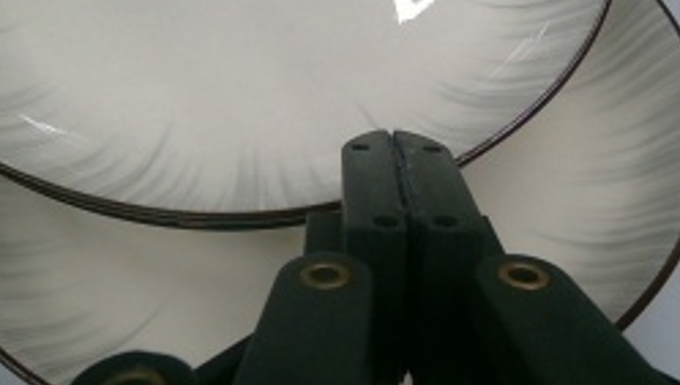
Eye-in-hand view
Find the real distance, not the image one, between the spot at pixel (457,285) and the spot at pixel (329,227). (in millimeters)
23 millimeters
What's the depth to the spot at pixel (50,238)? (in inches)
5.0 inches
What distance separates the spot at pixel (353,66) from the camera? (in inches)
7.0 inches
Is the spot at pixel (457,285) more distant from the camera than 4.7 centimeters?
Yes
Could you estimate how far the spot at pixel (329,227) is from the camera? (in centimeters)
9.1 centimeters
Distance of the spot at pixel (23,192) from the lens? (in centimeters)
13.3 centimeters
